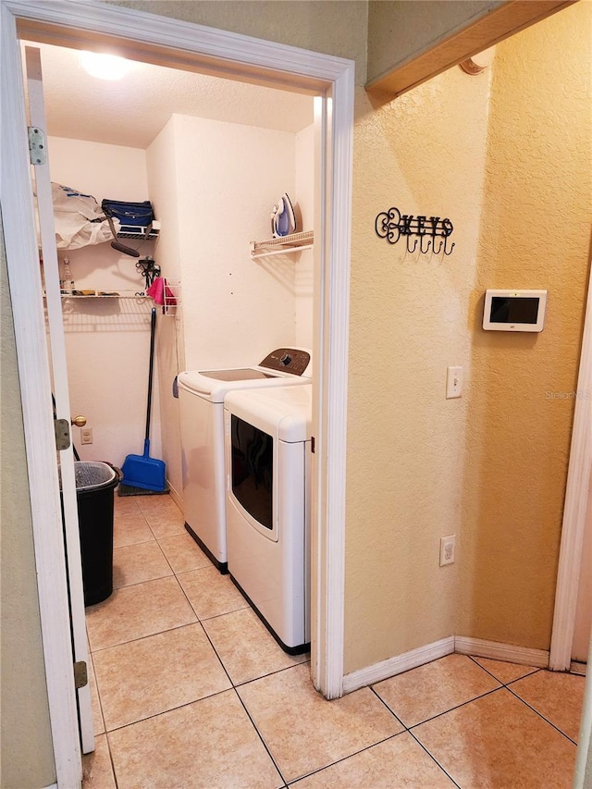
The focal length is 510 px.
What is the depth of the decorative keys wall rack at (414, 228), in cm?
168.1
